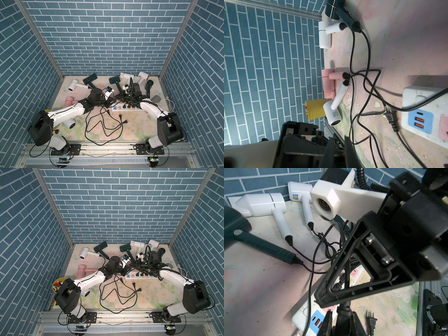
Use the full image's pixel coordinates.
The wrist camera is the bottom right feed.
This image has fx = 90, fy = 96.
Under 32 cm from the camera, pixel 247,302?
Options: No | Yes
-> Yes
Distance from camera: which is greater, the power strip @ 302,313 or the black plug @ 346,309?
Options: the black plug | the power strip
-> the power strip
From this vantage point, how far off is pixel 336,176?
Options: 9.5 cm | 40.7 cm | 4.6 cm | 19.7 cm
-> 9.5 cm
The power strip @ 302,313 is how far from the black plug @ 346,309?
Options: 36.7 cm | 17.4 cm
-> 17.4 cm
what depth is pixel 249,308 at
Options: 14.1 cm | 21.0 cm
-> 21.0 cm
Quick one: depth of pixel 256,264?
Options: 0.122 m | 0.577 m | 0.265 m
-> 0.265 m
